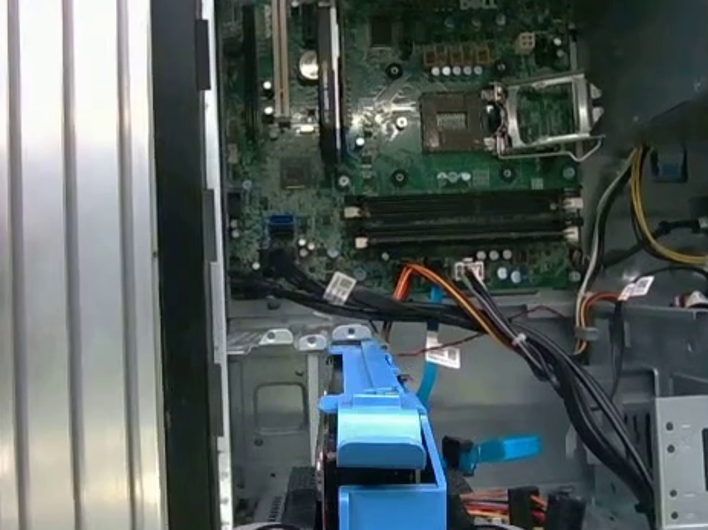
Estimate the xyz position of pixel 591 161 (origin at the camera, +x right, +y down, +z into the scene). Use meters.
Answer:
(0.168, -0.074, 0.434)

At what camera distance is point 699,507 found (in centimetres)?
27.5

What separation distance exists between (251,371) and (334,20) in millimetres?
237

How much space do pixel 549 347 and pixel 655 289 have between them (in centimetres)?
10.8

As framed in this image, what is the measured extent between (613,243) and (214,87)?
30.0 centimetres

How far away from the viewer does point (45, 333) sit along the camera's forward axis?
42.4 cm

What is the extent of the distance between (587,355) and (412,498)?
0.311 meters

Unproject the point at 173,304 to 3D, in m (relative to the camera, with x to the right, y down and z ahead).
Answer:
(-0.077, 0.017, 0.256)

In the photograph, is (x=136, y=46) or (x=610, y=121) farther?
(x=136, y=46)

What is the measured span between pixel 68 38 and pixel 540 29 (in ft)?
1.111

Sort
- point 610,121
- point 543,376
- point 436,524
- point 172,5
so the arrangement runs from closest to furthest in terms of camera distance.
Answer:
point 436,524 → point 172,5 → point 543,376 → point 610,121

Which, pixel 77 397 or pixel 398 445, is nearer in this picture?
pixel 398 445

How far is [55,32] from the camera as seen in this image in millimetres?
431

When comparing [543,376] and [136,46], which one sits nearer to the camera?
[543,376]

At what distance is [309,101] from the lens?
41.4cm

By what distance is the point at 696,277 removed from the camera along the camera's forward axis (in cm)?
38.9

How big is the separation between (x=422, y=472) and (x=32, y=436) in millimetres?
388

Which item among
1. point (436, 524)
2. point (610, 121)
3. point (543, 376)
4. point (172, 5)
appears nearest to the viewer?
point (436, 524)

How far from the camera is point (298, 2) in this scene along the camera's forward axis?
42.0 centimetres

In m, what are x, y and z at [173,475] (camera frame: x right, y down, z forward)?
(-0.076, 0.089, 0.253)

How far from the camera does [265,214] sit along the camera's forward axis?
0.413 metres

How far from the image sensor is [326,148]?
14.21 inches

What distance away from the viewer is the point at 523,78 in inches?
16.56
